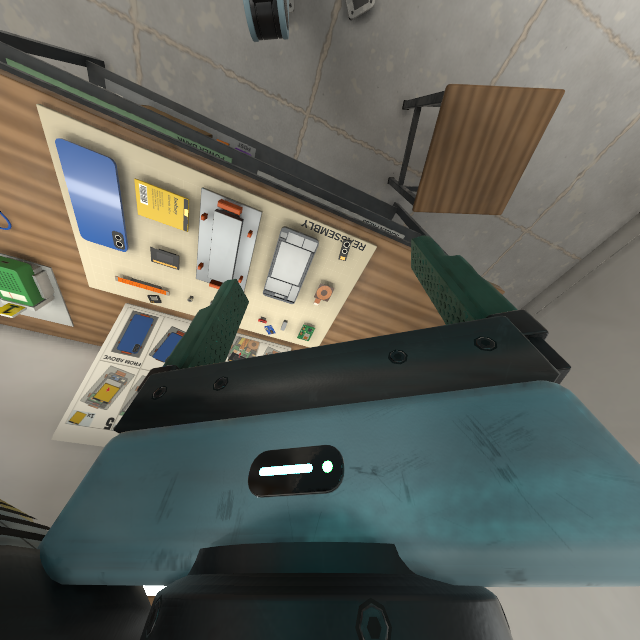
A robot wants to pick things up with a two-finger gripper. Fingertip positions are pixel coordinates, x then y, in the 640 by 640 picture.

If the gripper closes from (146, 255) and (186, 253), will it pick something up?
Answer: Yes

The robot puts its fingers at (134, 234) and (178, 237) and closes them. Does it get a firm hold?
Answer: No

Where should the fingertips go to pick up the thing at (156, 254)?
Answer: [[166, 244], [168, 271]]

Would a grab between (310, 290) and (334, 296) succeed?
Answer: Yes

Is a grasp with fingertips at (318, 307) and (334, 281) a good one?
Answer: Yes

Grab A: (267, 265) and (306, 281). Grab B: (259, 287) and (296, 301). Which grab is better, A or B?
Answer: A

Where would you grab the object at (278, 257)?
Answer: [[268, 259], [309, 273]]

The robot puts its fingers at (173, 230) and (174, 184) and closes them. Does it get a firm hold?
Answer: Yes

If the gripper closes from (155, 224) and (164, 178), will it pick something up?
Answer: Yes

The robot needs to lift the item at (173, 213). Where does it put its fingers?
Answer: [[164, 180], [166, 230]]

